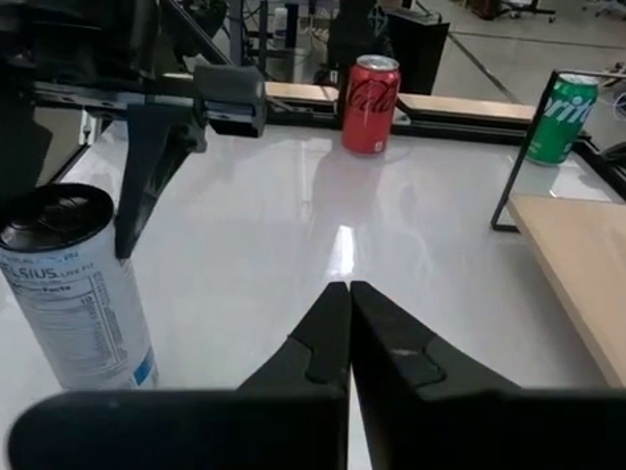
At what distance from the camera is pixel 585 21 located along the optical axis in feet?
17.14

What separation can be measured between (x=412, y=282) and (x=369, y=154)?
247 millimetres

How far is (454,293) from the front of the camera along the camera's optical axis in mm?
412

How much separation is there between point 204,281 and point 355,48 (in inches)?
15.04

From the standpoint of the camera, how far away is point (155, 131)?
20.2 cm

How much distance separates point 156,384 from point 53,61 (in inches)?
8.51

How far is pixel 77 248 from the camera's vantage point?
0.644 feet

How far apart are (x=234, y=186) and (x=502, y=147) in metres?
0.43

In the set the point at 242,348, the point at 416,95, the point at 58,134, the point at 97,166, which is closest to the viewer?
the point at 242,348

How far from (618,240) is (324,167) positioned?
34.1 cm

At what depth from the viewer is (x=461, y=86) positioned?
10.747 feet

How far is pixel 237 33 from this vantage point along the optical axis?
204.5 cm

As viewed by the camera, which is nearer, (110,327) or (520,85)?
(110,327)

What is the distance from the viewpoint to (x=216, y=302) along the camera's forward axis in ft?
1.24

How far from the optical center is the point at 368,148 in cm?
60.0

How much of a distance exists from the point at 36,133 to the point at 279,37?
11.145 ft

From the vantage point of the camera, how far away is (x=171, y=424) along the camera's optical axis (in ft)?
0.12

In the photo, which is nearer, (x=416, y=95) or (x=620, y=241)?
(x=620, y=241)

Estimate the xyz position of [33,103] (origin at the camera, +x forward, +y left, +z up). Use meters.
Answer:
(0.211, 0.140, 0.066)

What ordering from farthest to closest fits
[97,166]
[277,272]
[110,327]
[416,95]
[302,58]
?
1. [302,58]
2. [416,95]
3. [97,166]
4. [277,272]
5. [110,327]

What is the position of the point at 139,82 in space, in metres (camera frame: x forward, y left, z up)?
(0.203, 0.083, 0.073)

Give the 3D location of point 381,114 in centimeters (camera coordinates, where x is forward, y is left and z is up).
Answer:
(57.5, -9.2, 16.2)

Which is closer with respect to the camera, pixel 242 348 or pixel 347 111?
pixel 242 348
